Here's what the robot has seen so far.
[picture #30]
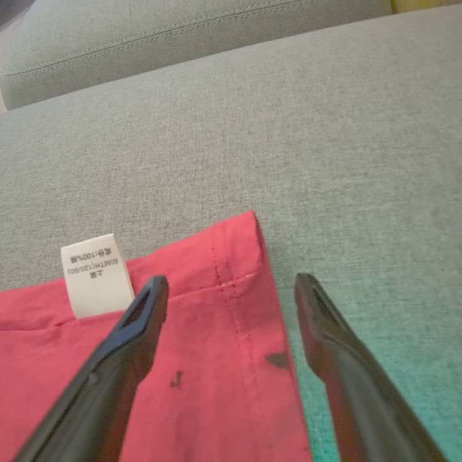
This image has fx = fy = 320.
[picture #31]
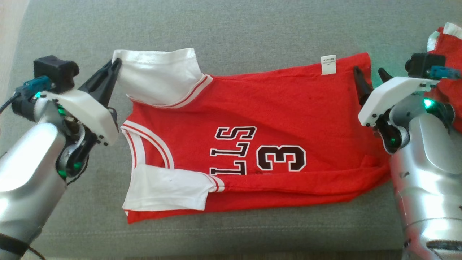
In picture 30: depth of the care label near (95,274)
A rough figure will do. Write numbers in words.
One hundred forty-four millimetres
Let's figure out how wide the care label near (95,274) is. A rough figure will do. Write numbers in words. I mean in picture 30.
Twenty-nine millimetres
